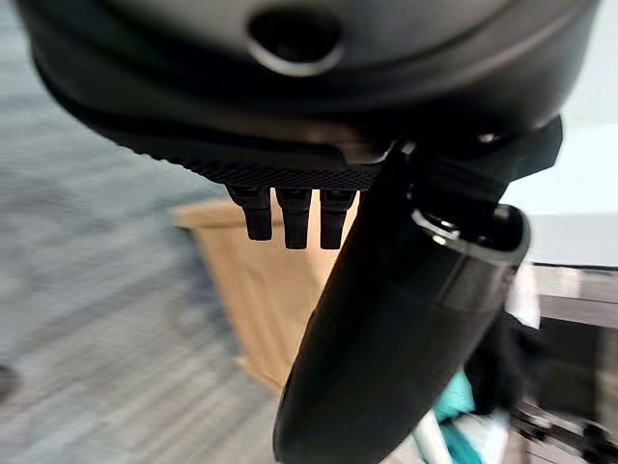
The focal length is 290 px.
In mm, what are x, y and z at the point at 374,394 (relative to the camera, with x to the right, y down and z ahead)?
(12, 34, 66)

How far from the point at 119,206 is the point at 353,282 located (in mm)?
623

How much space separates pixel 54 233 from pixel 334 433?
62.2 cm

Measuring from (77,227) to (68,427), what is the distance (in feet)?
1.175

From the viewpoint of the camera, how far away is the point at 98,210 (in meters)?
0.527

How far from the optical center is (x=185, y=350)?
2.113ft

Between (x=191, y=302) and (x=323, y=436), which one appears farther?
(x=191, y=302)

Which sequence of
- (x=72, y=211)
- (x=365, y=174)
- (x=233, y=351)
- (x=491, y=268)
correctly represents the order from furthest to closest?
(x=233, y=351) → (x=72, y=211) → (x=365, y=174) → (x=491, y=268)

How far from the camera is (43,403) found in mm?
493

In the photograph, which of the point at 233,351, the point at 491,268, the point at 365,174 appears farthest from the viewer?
the point at 233,351

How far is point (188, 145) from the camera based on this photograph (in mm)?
63

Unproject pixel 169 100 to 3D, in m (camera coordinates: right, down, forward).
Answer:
(-0.027, -0.025, 0.052)

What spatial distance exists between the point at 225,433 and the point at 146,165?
0.647 m

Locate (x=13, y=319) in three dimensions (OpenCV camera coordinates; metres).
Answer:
(-0.500, 0.123, 0.464)

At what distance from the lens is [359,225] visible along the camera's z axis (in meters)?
0.066

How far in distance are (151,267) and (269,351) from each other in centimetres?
29.4

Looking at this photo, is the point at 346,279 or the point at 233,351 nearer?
the point at 346,279

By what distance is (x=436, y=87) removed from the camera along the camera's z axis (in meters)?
0.048

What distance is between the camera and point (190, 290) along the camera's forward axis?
0.641 m

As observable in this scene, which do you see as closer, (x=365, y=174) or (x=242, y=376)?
(x=365, y=174)

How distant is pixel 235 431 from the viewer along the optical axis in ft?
2.432

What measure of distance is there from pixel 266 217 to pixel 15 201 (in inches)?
21.30

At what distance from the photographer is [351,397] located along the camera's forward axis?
68mm
